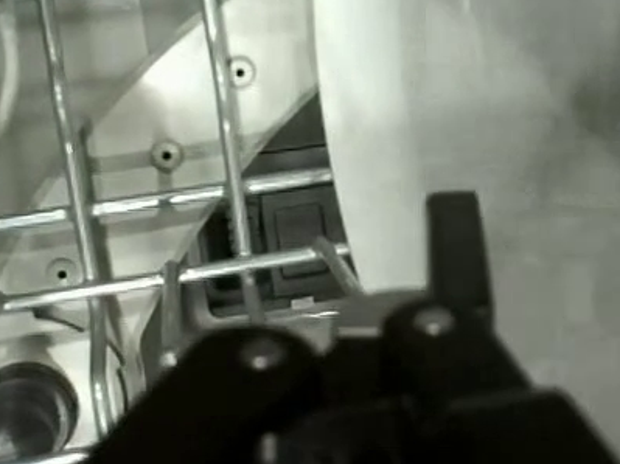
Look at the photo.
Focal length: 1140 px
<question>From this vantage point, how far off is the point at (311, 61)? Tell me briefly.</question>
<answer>Its depth is about 32.8 cm.</answer>
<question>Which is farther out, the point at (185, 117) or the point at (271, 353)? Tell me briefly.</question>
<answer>The point at (185, 117) is farther.</answer>
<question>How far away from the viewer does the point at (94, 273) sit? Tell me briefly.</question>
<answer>The camera is 30.9 cm from the point at (94, 273).</answer>
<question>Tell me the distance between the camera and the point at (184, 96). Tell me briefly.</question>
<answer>32.5 cm or so.</answer>
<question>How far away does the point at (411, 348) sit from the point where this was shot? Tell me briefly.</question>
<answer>Maybe 12.1 cm.</answer>
